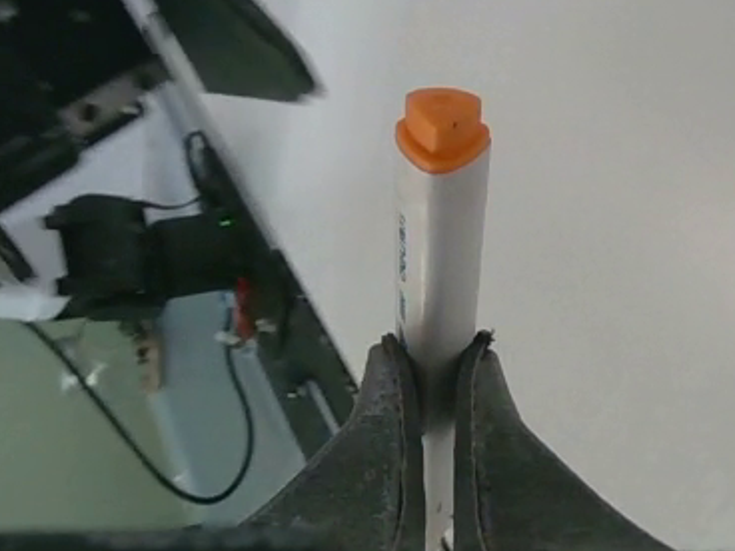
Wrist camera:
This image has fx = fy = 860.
Question: Find the depth of pixel 272,316. Use centimeters. No need to be exact. Number only.
Answer: 65

Question: nearer the camera? pixel 704,88 or pixel 476,8
Answer: pixel 704,88

Question: how far between pixel 202,506 and pixel 272,316
Use centimeters. No need to be exact. Number only.
Answer: 45

Question: Say the depth of pixel 564,2. Use centimeters. No need to be exact. Number only.
Answer: 31

